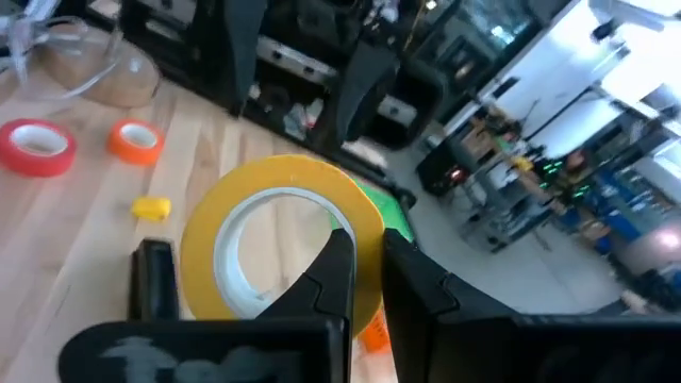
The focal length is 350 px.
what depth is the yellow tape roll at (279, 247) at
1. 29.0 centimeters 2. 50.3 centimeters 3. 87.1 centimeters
2

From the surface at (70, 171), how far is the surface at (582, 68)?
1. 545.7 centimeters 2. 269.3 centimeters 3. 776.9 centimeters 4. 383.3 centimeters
1

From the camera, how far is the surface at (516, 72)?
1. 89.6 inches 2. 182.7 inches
2

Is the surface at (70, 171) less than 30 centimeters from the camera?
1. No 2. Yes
1

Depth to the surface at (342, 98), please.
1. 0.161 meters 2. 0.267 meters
1

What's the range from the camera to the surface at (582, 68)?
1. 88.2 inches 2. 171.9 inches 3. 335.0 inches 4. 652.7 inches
2

